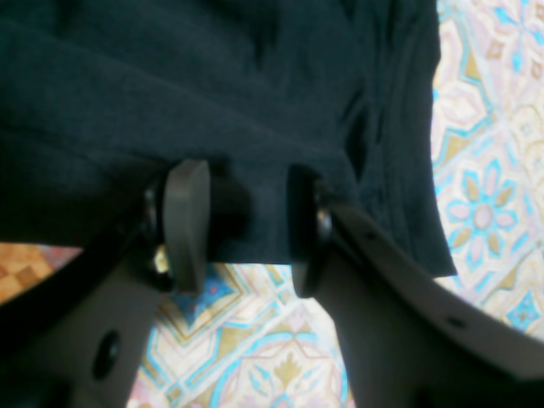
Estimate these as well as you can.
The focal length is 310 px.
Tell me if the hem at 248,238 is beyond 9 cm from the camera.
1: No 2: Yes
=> 2
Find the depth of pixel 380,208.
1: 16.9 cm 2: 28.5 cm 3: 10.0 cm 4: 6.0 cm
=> 1
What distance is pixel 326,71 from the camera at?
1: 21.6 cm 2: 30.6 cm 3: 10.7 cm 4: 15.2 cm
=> 4
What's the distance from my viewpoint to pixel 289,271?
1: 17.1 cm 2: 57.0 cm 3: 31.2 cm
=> 1
